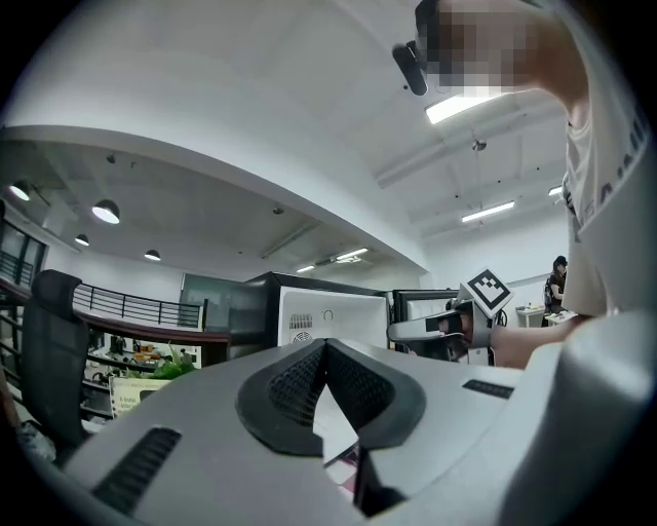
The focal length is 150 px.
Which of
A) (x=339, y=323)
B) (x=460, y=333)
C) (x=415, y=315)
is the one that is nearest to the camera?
(x=460, y=333)

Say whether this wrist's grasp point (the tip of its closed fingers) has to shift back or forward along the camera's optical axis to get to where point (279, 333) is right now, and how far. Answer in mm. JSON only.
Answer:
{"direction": "forward", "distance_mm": 117}

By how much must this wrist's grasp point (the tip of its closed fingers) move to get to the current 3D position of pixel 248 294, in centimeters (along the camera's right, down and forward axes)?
(-16.3, 0.8, 19.1)

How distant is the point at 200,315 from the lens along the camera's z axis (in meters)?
4.28

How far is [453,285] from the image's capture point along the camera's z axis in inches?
135.18

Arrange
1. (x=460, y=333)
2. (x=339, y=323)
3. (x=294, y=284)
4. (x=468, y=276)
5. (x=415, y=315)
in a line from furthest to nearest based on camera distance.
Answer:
(x=468, y=276) > (x=339, y=323) > (x=415, y=315) > (x=294, y=284) > (x=460, y=333)

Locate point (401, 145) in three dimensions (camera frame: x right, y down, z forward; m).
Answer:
(1.247, -1.916, 1.986)

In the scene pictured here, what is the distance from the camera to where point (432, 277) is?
3865 mm

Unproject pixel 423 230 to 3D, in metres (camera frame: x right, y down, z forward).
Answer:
(2.799, -0.957, 3.908)

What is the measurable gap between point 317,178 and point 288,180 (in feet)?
1.37

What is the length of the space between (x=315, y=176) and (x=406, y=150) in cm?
178.6

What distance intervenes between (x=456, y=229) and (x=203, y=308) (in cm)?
812.0

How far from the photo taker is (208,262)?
166.21 inches

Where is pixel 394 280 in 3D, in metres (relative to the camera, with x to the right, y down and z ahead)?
(2.236, 0.524, 4.672)

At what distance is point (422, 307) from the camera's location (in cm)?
47.2

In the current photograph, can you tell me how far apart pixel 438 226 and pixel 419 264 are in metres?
1.38

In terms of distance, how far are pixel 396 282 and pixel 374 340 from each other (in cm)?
466.2

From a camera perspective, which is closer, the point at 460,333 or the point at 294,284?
the point at 460,333

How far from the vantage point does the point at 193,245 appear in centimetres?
357.7

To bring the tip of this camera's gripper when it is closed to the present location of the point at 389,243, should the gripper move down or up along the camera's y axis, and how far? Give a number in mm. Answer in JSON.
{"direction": "up", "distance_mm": 390}

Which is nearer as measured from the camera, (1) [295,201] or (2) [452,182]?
(1) [295,201]

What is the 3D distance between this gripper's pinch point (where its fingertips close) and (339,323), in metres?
0.51

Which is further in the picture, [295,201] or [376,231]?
[376,231]

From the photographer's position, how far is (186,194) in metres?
2.08

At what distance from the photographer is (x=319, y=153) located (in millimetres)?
1697

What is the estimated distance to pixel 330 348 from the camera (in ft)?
0.32

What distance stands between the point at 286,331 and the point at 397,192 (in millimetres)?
3364
